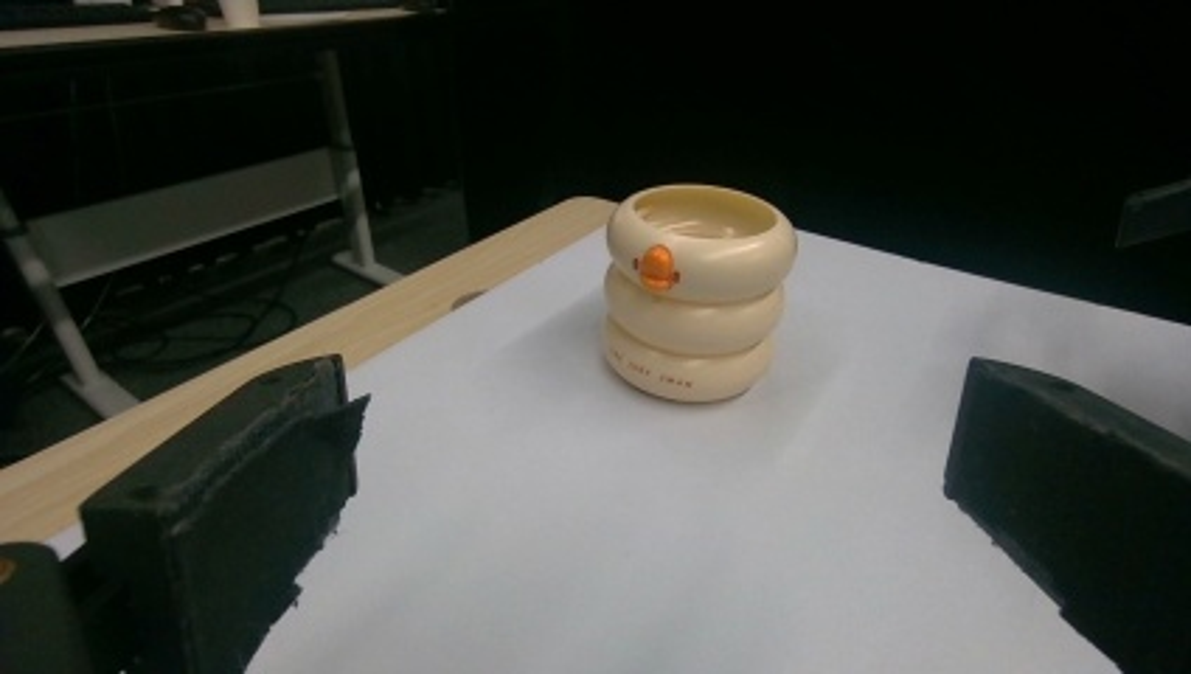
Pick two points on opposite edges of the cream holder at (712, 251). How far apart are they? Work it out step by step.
Real span ≈ 9.7 cm
Edges: (608, 244), (796, 244)
Span in the image = 796 − 608 = 188 px
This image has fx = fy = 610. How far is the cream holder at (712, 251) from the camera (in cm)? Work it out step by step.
Depth = focal length × real span / span in the image = 610 × 9.7 / 188 = 31.5 cm
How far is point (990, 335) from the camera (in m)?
0.415
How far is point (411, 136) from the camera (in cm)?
218.2
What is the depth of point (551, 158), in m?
1.215
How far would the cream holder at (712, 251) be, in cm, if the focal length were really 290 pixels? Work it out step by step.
Depth = focal length × real span / span in the image = 290 × 9.7 / 188 = 15.0 cm
